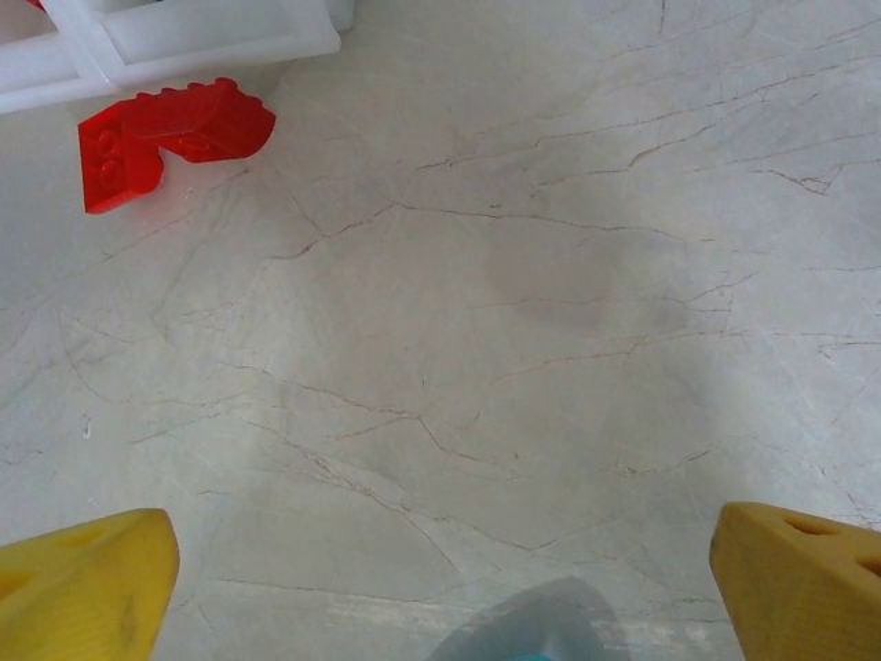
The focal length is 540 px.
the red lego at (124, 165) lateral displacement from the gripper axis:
0.149 m left.
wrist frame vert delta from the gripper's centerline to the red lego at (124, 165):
0.031 m up.
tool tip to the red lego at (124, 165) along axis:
0.193 m.
